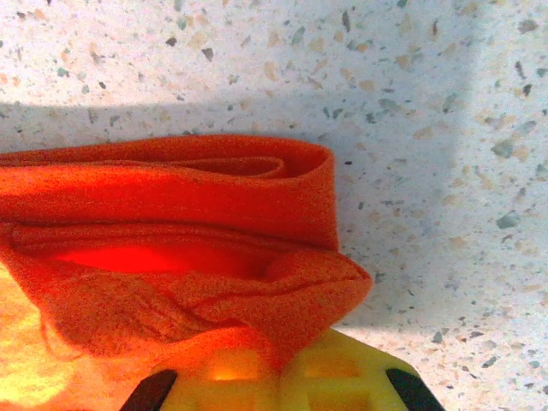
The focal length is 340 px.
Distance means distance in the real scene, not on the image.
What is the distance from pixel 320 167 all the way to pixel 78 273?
2.55 inches

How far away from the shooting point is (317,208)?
2.96 inches

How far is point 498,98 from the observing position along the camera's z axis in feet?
0.22

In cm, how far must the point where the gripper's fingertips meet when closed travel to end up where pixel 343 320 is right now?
1.8

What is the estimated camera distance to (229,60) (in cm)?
7.2

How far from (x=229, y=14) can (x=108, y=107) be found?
0.04 m

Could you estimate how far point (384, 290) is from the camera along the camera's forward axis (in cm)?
8.8

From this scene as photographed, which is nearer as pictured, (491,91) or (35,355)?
(491,91)

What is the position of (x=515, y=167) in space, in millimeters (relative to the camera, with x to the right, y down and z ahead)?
(51, -9, 70)

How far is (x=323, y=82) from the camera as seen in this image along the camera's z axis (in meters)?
0.07

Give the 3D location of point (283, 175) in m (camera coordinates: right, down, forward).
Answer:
(0.002, -0.007, 0.076)

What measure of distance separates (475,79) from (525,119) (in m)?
0.01

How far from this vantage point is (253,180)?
7.3 cm

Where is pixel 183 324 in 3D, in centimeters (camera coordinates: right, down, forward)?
(-2.1, 2.7, 7.7)

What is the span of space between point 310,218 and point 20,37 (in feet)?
0.26

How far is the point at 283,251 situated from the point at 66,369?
0.08m

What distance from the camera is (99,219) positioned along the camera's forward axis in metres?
0.08

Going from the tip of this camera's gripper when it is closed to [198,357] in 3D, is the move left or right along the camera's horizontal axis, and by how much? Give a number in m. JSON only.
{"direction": "left", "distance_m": 0.017}

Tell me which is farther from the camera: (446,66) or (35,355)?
(35,355)

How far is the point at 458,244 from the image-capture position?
0.08 metres

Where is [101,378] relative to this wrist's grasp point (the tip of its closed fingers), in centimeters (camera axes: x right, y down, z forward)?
(-5.2, 1.5, 0.4)

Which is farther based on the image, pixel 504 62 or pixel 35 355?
pixel 35 355

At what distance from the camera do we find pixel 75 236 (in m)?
0.08

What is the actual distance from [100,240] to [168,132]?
0.03m
